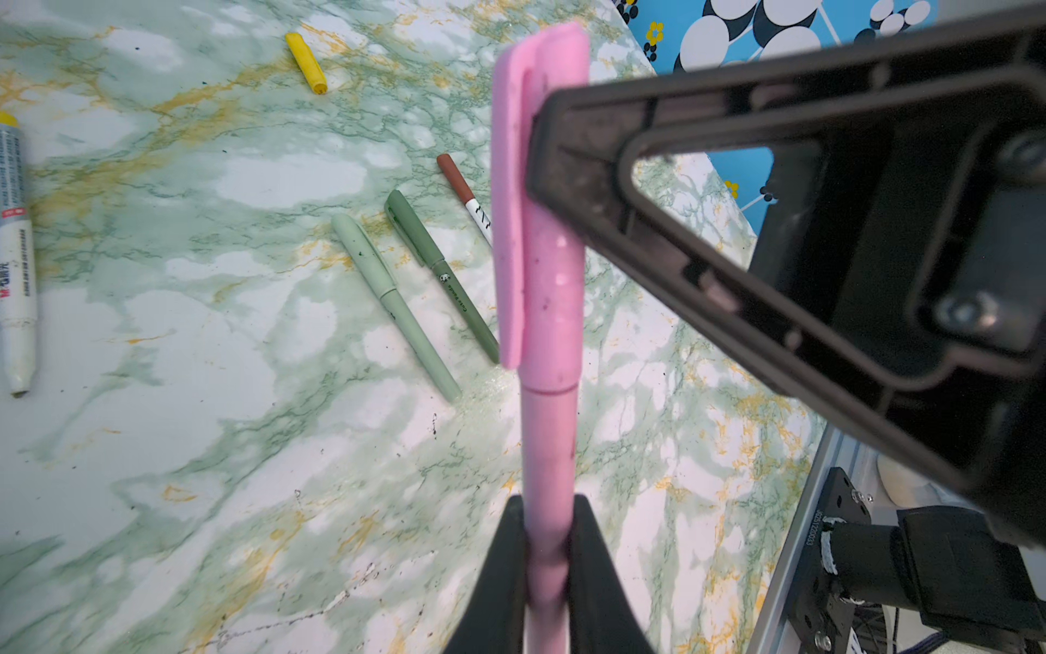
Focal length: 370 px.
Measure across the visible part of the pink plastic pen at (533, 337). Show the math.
True size ≈ 1.5 cm
Edges: (500, 337), (581, 339)
Size in pixels = √((581 - 500)² + (339 - 337)²) = 81 px
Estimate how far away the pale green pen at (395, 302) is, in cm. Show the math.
True size ≈ 13.4 cm
Edges: (338, 217), (459, 396)
Size in pixels = √((459 - 338)² + (396 - 217)²) = 216 px
Depth = focal length · true size / size in pixels = 370 · 13.4 / 216 = 23.0 cm
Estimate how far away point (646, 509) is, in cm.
29.1
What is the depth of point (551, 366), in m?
0.067
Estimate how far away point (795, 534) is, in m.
0.373
